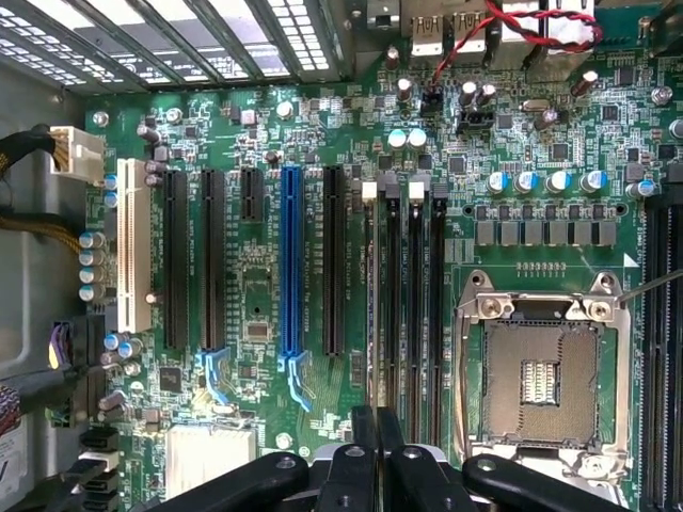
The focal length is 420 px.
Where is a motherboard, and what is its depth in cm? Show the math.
Pixel: (323, 250)
Edges: (83, 265), (647, 265)
Size in the image = 647 - 83 = 564 px
Real size ≈ 27.4 cm
Distance from the camera = focal length · real size / size in the image = 420 · 27.4 / 564 = 20.4 cm
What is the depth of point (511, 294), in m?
0.193
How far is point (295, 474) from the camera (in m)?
0.091
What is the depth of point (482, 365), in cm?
19.7
